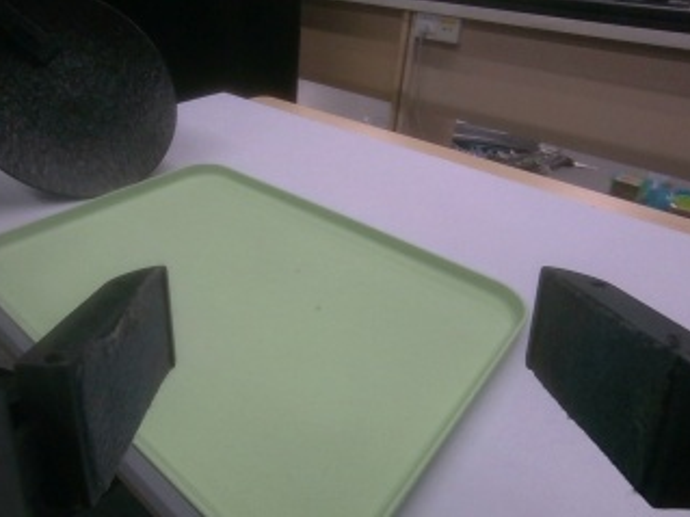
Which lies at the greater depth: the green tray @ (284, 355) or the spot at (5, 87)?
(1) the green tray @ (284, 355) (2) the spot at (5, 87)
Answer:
2
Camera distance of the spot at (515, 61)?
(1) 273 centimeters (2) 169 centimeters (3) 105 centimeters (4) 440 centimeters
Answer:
3
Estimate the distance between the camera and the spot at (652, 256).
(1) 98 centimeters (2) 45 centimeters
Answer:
2
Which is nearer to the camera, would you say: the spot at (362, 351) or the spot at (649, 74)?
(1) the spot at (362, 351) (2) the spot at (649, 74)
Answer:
1
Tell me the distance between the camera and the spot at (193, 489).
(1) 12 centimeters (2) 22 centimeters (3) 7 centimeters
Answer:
2
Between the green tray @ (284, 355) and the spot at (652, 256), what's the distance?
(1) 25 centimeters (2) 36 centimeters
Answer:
2
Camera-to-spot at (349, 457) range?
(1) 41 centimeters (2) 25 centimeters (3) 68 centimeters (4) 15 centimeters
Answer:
2
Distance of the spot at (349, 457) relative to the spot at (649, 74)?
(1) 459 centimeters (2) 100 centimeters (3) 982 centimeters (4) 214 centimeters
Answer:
2
